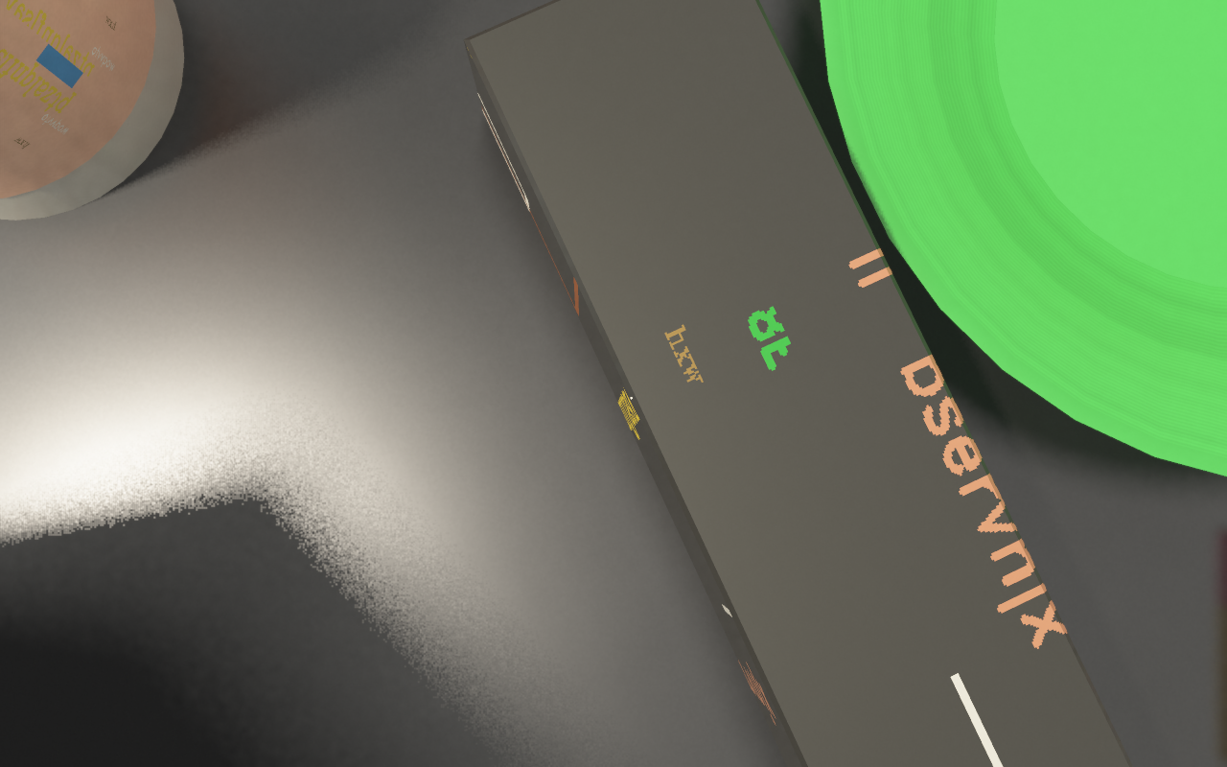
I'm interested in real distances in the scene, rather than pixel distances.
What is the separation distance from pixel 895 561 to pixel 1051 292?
0.209 ft

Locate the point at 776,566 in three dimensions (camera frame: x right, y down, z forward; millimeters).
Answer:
(25, 28, 180)

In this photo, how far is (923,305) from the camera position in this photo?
0.730 feet

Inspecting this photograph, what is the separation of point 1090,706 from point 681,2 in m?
0.127

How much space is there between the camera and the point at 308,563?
0.215 m

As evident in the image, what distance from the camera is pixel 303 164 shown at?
22.2 centimetres

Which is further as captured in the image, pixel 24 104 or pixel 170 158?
pixel 170 158

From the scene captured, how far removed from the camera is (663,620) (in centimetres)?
21.6

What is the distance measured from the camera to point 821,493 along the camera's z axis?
181mm

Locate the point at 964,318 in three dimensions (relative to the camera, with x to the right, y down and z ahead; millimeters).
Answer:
(60, -11, 200)

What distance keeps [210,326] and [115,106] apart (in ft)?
0.138

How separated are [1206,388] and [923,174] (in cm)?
6.3

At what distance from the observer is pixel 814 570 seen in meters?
0.180

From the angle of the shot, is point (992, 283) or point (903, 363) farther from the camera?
point (992, 283)

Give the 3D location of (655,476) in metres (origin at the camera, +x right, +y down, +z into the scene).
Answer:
(0.007, 0.017, 0.209)

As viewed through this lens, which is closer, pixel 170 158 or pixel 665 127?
pixel 665 127

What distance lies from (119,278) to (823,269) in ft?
0.429

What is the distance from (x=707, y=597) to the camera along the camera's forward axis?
0.216 meters

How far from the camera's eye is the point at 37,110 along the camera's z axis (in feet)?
0.602

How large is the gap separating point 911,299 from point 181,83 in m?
0.145

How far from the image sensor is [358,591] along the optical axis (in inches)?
8.46
